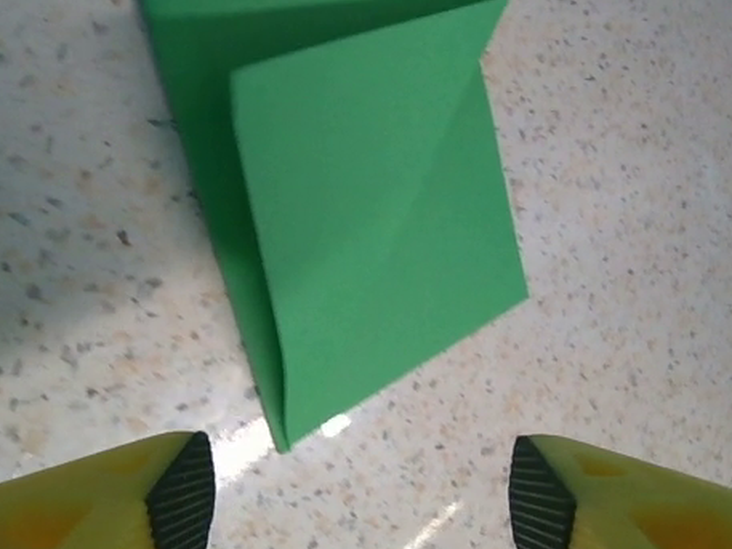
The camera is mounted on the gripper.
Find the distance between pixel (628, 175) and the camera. Approx. 23.7 cm.
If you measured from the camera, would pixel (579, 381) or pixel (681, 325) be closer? Pixel (579, 381).
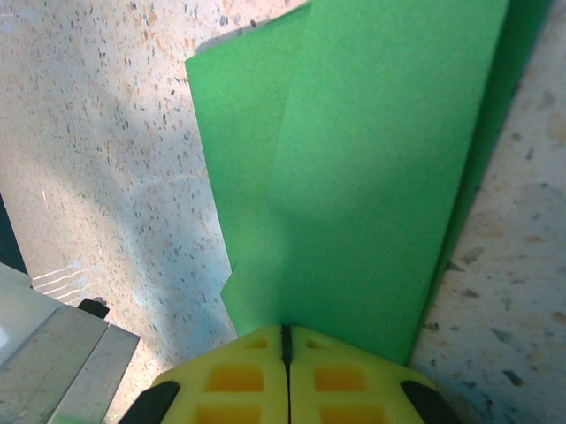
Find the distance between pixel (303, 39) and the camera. Approx. 6.2 cm.
